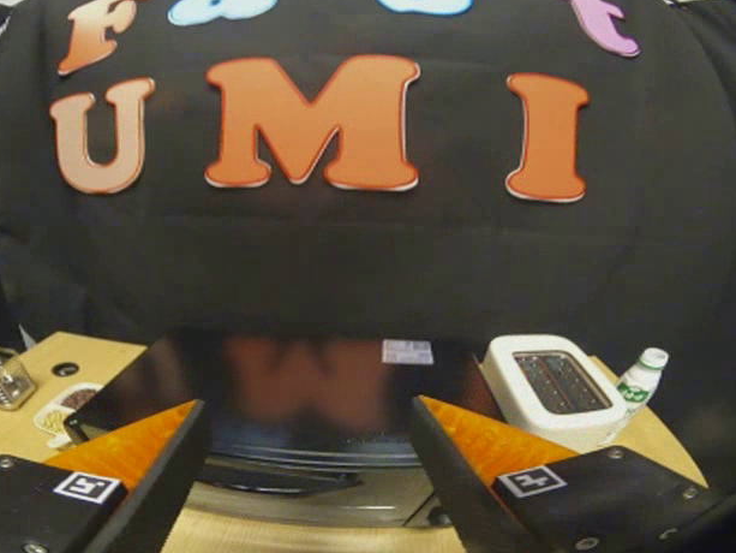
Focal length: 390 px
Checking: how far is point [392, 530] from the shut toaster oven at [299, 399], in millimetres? roughly 201 mm
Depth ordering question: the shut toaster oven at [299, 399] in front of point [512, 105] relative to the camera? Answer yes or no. yes
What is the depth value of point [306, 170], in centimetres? roughly 55.7 cm
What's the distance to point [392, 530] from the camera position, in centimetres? roughly 32.8 cm
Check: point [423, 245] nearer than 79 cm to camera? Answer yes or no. yes
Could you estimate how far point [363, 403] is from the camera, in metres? roughly 0.327 m
